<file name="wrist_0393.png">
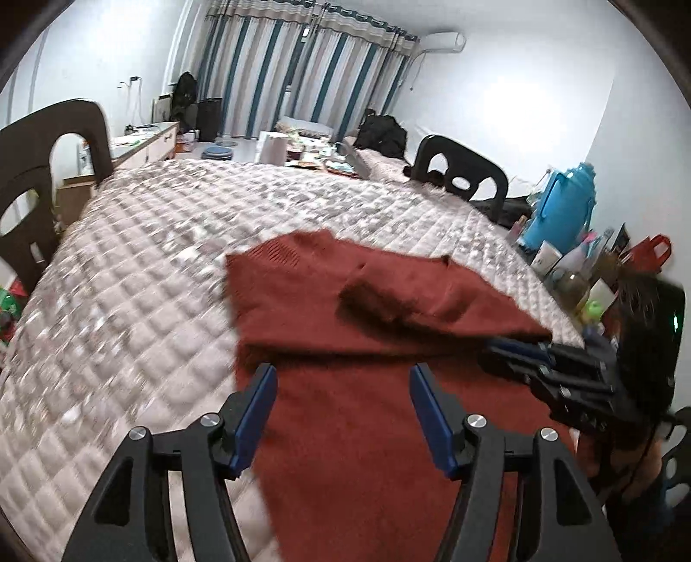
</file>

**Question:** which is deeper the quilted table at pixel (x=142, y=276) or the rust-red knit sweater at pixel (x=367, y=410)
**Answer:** the quilted table

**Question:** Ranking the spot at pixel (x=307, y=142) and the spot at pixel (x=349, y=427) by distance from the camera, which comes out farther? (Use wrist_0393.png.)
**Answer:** the spot at pixel (x=307, y=142)

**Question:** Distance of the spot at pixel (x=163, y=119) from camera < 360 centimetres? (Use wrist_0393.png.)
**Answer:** yes

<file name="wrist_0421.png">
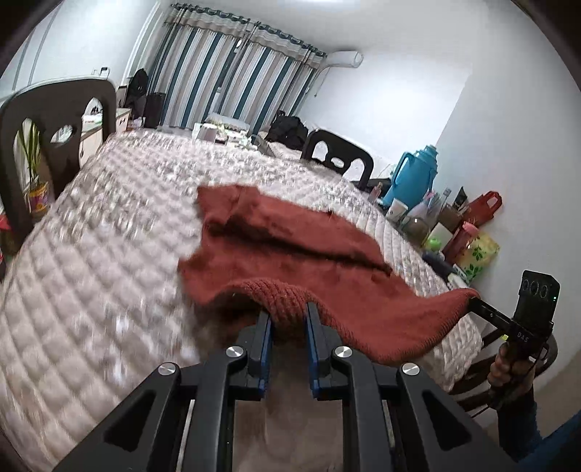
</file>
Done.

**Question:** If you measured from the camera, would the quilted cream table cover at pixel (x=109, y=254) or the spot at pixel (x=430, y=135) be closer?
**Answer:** the quilted cream table cover at pixel (x=109, y=254)

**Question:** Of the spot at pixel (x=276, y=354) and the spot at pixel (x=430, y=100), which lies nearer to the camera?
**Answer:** the spot at pixel (x=276, y=354)

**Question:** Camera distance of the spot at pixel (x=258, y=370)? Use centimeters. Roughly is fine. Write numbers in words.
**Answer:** seven centimetres

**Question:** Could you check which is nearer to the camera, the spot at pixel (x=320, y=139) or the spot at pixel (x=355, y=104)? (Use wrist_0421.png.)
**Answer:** the spot at pixel (x=320, y=139)

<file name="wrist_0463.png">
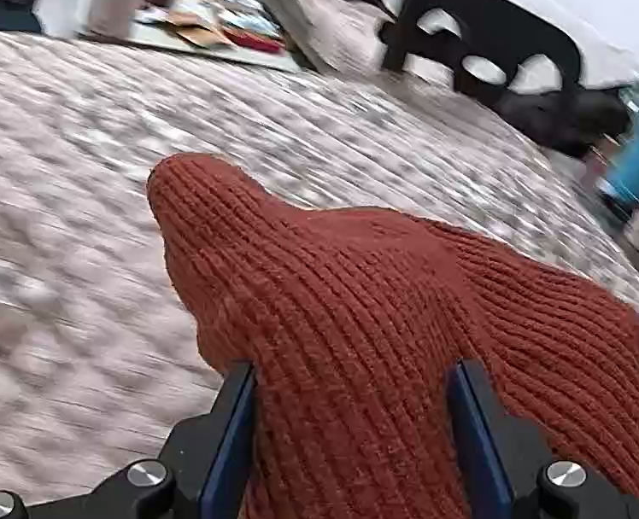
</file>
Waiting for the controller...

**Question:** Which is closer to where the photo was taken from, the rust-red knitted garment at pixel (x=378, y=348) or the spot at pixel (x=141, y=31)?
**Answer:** the rust-red knitted garment at pixel (x=378, y=348)

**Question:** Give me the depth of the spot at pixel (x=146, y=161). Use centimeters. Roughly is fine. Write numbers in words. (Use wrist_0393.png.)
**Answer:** one hundred forty-eight centimetres

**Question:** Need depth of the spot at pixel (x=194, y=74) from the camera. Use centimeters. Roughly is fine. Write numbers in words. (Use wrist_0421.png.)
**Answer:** two hundred seventy-seven centimetres

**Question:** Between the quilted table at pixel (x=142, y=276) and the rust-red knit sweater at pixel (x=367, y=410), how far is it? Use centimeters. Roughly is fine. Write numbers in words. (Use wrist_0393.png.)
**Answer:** twenty-two centimetres

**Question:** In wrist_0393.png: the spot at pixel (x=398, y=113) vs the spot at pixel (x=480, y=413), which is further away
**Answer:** the spot at pixel (x=398, y=113)

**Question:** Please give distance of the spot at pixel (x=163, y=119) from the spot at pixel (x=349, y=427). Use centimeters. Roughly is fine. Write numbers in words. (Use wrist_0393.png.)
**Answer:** three hundred fifty-six centimetres

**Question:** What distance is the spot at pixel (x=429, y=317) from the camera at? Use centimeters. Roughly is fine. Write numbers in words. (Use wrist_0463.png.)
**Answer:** thirteen centimetres

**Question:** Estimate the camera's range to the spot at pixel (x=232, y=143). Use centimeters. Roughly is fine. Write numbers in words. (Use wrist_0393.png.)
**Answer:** three hundred centimetres

